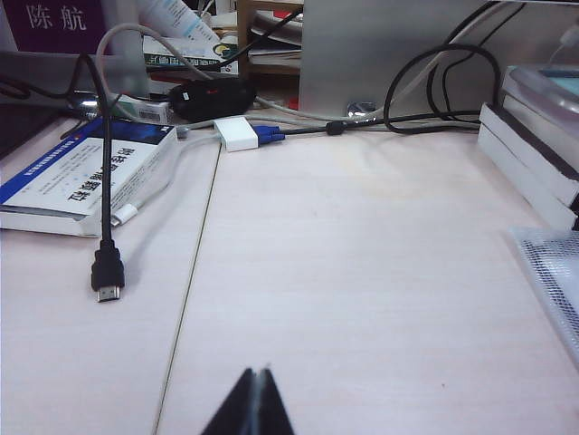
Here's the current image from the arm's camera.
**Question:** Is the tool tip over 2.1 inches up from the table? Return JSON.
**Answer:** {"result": true}

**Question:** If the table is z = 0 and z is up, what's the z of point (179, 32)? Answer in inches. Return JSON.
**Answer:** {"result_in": 3.2}

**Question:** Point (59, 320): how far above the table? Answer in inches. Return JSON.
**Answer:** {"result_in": 0.0}

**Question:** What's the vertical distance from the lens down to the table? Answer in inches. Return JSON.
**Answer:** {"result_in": 8.5}

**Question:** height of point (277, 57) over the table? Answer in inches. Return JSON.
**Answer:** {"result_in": 2.5}

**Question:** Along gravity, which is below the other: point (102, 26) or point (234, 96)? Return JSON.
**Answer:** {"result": "point (234, 96)"}

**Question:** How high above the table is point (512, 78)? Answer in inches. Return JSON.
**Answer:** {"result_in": 3.5}

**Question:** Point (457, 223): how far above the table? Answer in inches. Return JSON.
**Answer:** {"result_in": 0.0}

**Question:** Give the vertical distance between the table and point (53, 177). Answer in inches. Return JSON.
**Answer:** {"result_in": 1.0}

